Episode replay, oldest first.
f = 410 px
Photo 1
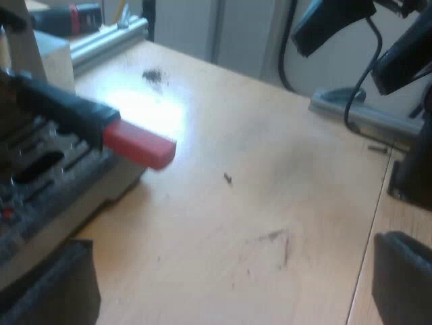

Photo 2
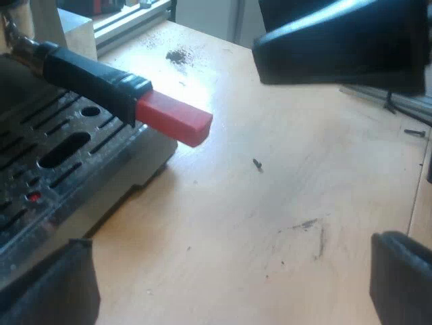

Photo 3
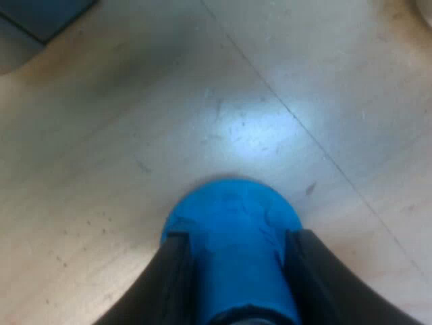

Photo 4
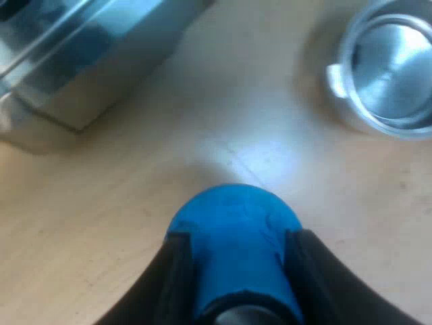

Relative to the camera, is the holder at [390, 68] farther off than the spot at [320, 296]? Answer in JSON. {"result": true}
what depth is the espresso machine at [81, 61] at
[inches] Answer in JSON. {"result_in": 5.6}
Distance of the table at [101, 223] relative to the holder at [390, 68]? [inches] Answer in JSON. {"result_in": 6.1}
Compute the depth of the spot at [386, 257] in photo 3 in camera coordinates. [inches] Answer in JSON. {"result_in": 6.2}
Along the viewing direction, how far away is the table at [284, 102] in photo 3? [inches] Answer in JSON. {"result_in": 5.6}
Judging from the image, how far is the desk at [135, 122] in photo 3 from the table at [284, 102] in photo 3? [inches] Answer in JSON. {"result_in": 2.0}
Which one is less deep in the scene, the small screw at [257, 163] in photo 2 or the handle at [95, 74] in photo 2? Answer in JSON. {"result": "handle"}
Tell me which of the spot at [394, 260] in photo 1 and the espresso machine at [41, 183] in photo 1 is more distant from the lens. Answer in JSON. {"result": "espresso machine at [41, 183] in photo 1"}
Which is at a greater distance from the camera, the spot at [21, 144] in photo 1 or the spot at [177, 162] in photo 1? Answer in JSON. {"result": "spot at [177, 162] in photo 1"}
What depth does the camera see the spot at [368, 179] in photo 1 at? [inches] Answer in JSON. {"result_in": 20.7}
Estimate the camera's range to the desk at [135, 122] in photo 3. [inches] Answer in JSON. {"result_in": 5.4}
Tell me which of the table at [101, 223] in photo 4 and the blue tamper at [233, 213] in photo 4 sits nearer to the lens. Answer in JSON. {"result": "blue tamper"}
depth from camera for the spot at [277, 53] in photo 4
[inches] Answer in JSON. {"result_in": 8.0}
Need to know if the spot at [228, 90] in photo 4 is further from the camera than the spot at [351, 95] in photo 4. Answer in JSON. {"result": true}
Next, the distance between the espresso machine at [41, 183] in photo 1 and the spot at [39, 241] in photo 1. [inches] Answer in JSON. {"result_in": 2.2}
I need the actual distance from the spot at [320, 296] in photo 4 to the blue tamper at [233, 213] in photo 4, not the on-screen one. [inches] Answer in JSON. {"result_in": 1.7}
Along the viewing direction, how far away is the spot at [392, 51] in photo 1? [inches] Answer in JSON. {"result_in": 10.8}
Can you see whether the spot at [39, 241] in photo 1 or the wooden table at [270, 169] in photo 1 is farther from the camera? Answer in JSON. {"result": "wooden table at [270, 169] in photo 1"}
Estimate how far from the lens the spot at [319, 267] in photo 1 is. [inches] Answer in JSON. {"result_in": 16.0}
